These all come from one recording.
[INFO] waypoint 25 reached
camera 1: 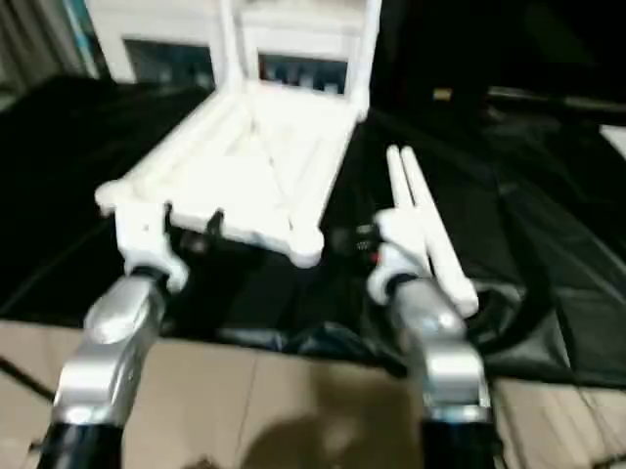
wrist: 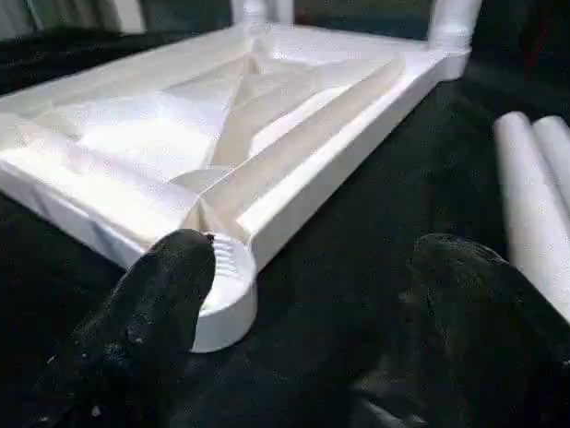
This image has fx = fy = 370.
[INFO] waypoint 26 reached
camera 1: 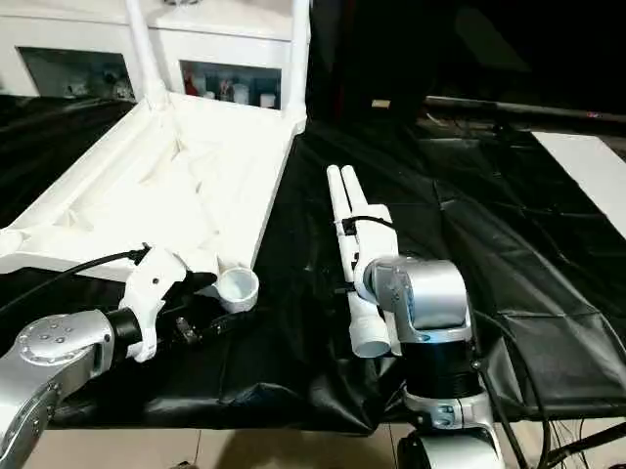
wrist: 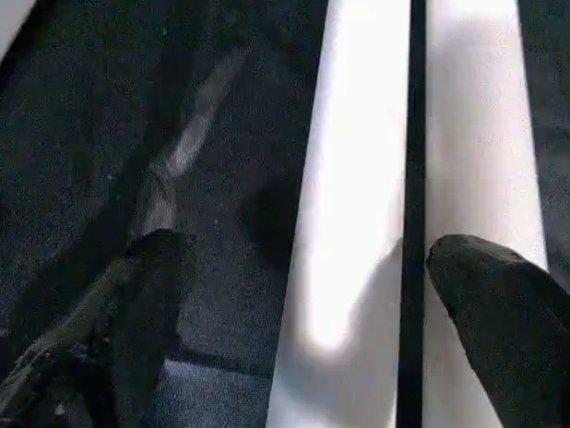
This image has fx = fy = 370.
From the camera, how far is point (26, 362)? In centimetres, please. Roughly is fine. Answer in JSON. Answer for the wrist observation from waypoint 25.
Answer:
{"estimate_cm": 16}
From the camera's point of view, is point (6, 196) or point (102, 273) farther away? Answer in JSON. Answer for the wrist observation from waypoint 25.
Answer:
{"estimate": "point (6, 196)"}
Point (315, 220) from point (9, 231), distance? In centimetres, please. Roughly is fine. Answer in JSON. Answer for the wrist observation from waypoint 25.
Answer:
{"estimate_cm": 20}
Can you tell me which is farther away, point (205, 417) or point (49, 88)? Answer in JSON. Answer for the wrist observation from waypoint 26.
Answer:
{"estimate": "point (49, 88)"}
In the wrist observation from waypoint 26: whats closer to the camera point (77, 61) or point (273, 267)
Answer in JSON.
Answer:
{"estimate": "point (273, 267)"}
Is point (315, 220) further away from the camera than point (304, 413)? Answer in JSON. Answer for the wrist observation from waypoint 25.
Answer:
{"estimate": true}
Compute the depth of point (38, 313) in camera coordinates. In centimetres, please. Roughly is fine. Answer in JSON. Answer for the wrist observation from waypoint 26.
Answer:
{"estimate_cm": 13}
